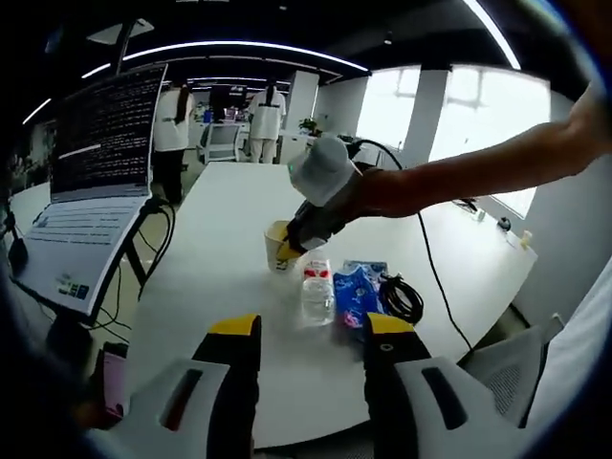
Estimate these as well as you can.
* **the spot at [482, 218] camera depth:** 116 centimeters
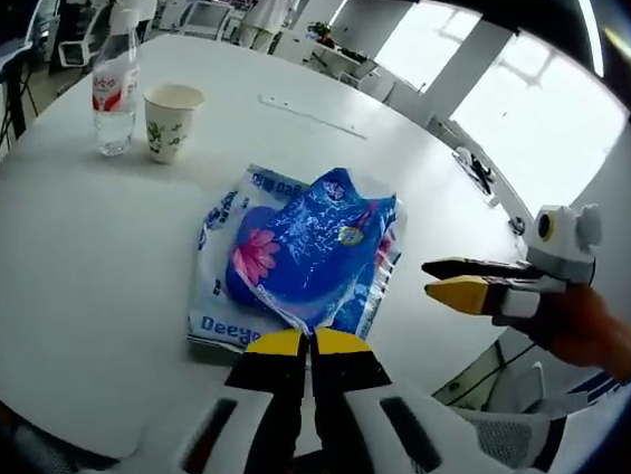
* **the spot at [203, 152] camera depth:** 27 centimeters
